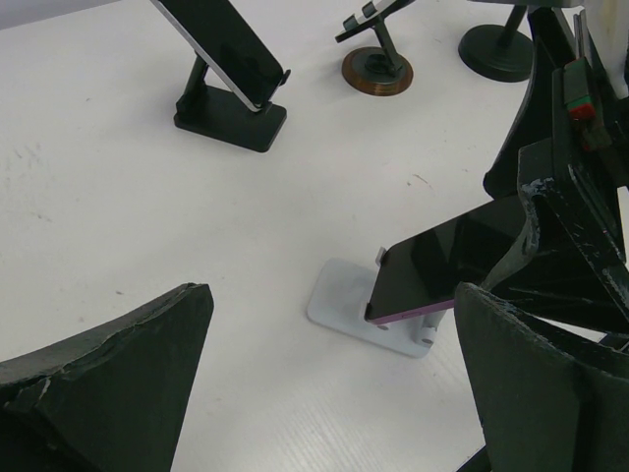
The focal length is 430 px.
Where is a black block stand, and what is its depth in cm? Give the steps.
Pixel: (213, 115)
Edge pixels: (184, 90), (274, 139)
Span in pixels = sqrt((274 - 184)^2 + (139 - 90)^2) = 102 px
Physical span: about 11.2 cm
Distance from the camera = focal length * physical span / span in pixels = 430 * 11.2 / 102 = 47.2 cm
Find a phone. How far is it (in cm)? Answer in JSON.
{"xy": [210, 25], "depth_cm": 38.3}
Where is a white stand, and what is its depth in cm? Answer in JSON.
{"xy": [344, 287], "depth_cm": 39.3}
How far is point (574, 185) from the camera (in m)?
0.128
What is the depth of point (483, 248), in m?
0.255
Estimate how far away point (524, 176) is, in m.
0.139
